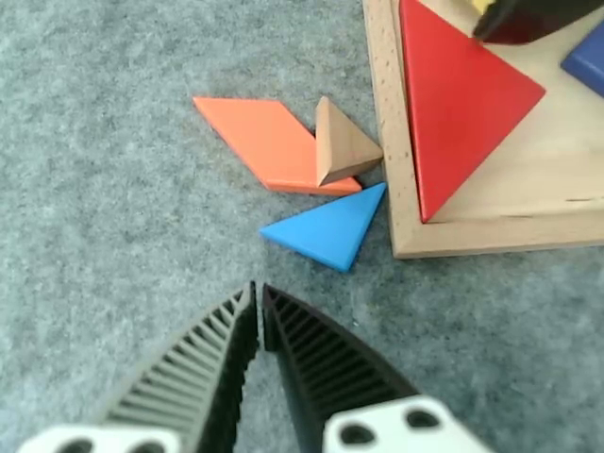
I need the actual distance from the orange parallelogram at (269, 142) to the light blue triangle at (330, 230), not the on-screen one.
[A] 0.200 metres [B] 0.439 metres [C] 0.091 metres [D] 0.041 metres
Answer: [D] 0.041 metres
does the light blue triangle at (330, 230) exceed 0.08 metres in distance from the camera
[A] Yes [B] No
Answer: [A] Yes
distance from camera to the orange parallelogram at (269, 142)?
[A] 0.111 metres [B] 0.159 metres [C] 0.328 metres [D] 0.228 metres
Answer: [B] 0.159 metres
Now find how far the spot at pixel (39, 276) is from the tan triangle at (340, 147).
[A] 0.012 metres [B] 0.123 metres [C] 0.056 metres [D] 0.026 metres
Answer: [B] 0.123 metres
